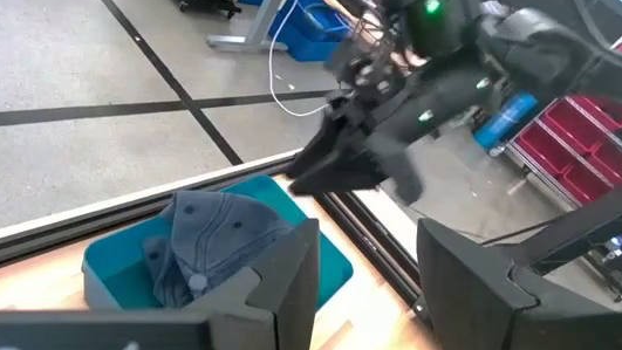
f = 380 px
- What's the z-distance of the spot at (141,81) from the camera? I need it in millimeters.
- around 2024mm
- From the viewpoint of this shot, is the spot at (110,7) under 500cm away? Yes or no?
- yes
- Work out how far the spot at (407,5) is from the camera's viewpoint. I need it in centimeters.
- around 27.6cm
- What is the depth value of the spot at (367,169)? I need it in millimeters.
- around 321mm
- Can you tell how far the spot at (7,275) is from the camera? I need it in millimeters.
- around 363mm
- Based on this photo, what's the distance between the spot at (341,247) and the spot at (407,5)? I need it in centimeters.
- around 40.9cm
